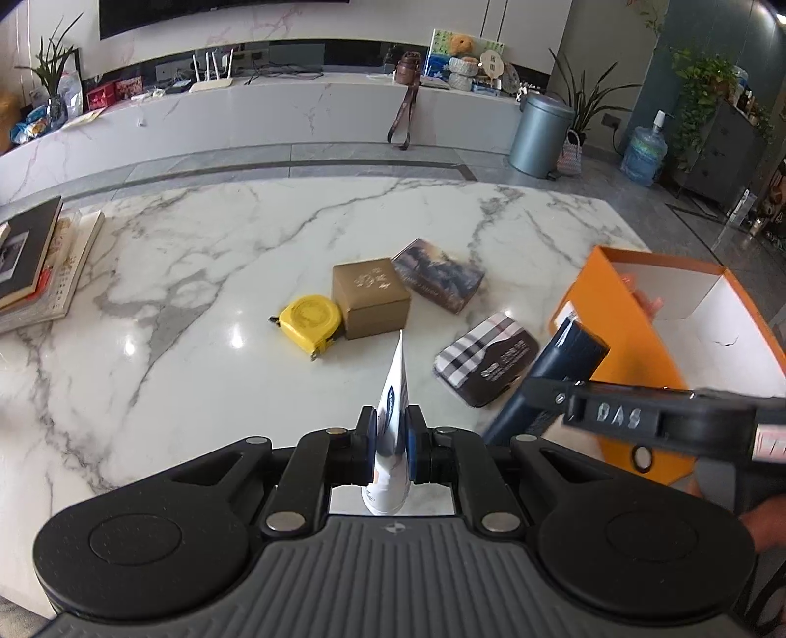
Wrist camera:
1. Is the plaid case at (487, 358) farther from the camera than the grey bin at (538, 133)? Answer farther if so, closer if not.
closer
2. If the yellow tape measure stays put, does the grey bin at (538, 133) need a nudge closer to the camera or farther from the camera to meet it?
closer
3. Moving the grey bin at (538, 133) toward the yellow tape measure: up or down, as seen in the picture?
down
4. In the photo, is the yellow tape measure right or left of the dark picture box at (437, 273)?
left
5. From the camera's view, compared with the gold box at (371, 297), is the grey bin at (538, 133) right or left?
right
6. Someone wants to drag the yellow tape measure to the plaid case at (487, 358). Do they drag it right or left in the picture?
right
7. If a person carried the gold box at (371, 297) to the grey bin at (538, 133), would they be moving it farther from the camera or closer to the camera?
farther
8. in the photo, does the plaid case at (487, 358) have to go down or up to get to the grey bin at (538, 133)?
up
